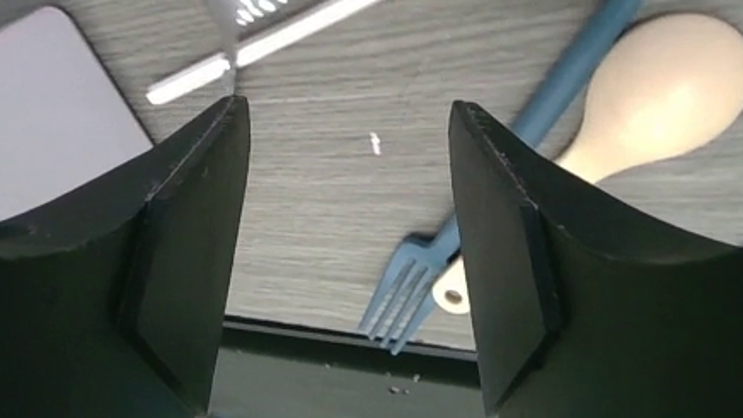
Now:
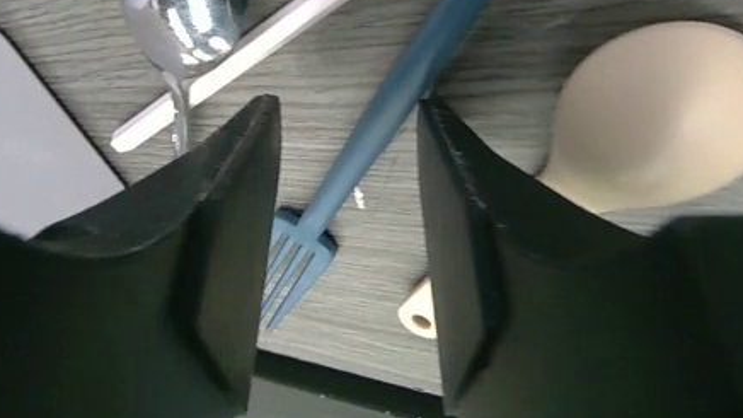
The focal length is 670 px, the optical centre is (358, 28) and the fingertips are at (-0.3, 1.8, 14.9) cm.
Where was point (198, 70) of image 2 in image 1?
[251, 30]
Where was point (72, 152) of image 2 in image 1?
[112, 121]
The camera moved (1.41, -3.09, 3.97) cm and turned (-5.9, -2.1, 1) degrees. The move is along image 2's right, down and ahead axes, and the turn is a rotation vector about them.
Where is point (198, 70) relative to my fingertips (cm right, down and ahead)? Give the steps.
Match in image 1: (251, 30)
Lens distortion: small
Without the rotation = (251, 30) rotated by (5.9, 2.1, -1) degrees = (275, -37)
Disparity in y = -37 - 70 = -107 px
Pixels from centre = -37 - 28 = -65 px
Depth = (focal length * move down - pixels from centre * move ahead) / disparity = (670 * (-3.09) - (-65) * 3.97) / (-107) = (-2070.3 - (-258.05)) / (-107) = -1812.25 / (-107) = 16.9 cm
Right of the camera = (x - centre x) * depth / focal length = (198 - 358) * 16.9 / 670 = -4.0 cm
Down from the camera = (y - centre y) * depth / focal length = (70 - 28) * 16.9 / 670 = 1.1 cm
From the fingertips = (right, down, depth) - fingertips = (-4.0, 1.1, 16.9) - (-0.3, 1.8, 14.9) = (-3.7, -0.7, 2.0) cm
Between the fingers? no
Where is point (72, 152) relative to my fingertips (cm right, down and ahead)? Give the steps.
Match in image 1: (112, 121)
Lens distortion: small
Without the rotation = (112, 121) rotated by (5.9, 2.1, -1) degrees = (143, 55)
Disparity in y = 55 - 152 = -97 px
Pixels from centre = 55 - 28 = 27 px
Depth = (focal length * move down - pixels from centre * move ahead) / disparity = (670 * (-3.09) - 27 * 3.97) / (-97) = (-2070.3 - 107.19) / (-97) = -2177.49 / (-97) = 22.4 cm
Right of the camera = (x - centre x) * depth / focal length = (72 - 358) * 22.4 / 670 = -9.6 cm
Down from the camera = (y - centre y) * depth / focal length = (152 - 28) * 22.4 / 670 = 4.1 cm
From the fingertips = (right, down, depth) - fingertips = (-9.6, 4.1, 22.4) - (-0.3, 1.8, 14.9) = (-9.3, 2.3, 7.5) cm
Between the fingers? no
